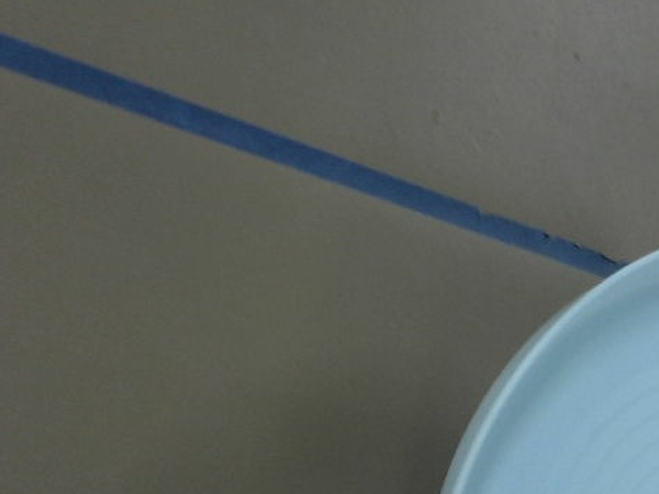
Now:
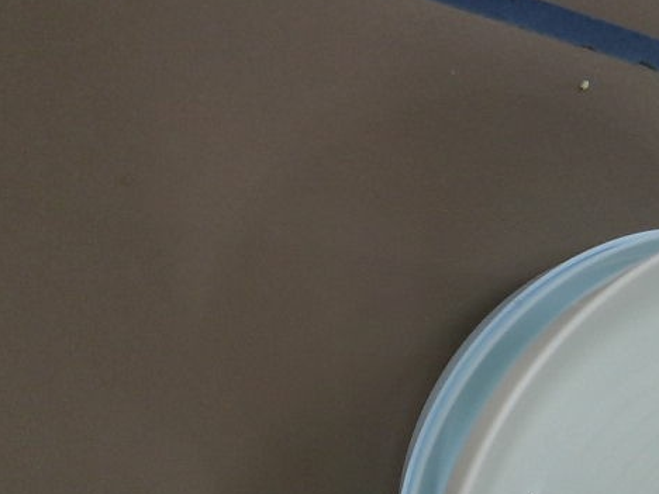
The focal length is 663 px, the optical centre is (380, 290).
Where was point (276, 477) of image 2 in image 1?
out of view
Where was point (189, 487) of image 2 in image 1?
out of view
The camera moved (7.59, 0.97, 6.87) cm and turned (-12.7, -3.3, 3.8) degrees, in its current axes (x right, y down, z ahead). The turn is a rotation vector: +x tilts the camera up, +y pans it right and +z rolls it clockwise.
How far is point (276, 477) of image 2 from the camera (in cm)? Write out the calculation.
Same point in image 1: out of view, so can't triangulate
Depth ≈ 19.8 cm
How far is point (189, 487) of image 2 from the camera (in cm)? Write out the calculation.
Same point in image 1: out of view, so can't triangulate
Depth ≈ 19.0 cm
